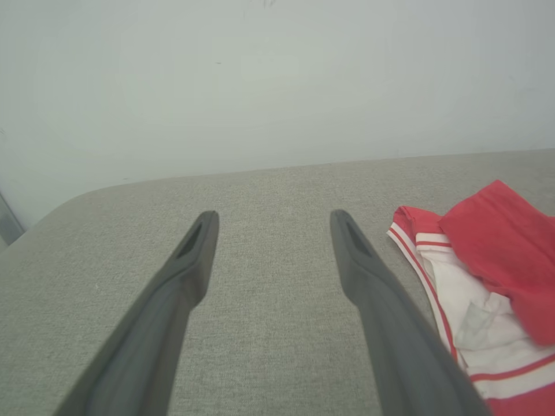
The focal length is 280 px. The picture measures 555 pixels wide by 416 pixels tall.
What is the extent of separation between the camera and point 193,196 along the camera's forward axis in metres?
0.418

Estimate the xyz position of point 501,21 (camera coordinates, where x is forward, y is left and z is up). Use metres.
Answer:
(0.498, -0.433, 0.362)

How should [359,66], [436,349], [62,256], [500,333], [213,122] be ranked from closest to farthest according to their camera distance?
1. [436,349]
2. [500,333]
3. [62,256]
4. [359,66]
5. [213,122]

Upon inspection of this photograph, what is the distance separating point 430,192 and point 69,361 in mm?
407

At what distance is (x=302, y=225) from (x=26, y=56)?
658 millimetres

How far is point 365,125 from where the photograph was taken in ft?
1.994

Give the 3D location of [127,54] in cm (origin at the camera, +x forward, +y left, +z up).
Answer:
(54.0, 29.3, 30.0)

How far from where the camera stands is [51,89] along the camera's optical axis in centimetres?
57.6

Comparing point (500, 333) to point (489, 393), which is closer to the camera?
point (489, 393)

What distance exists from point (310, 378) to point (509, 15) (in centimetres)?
71.3

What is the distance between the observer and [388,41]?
52.1 centimetres

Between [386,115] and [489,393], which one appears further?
[386,115]

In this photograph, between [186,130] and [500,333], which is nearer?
[500,333]

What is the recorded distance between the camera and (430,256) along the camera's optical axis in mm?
245

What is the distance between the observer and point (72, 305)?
26.1 cm

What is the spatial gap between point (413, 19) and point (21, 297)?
0.715 meters

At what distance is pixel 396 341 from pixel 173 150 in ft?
2.172

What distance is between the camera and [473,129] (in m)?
0.612

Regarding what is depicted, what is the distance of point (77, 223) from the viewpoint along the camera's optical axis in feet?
1.294

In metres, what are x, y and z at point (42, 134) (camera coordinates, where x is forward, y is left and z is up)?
(0.630, 0.533, 0.167)

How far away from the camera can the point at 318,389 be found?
18.5 centimetres

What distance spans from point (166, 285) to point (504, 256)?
0.751 feet

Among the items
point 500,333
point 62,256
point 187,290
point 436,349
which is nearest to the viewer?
point 436,349
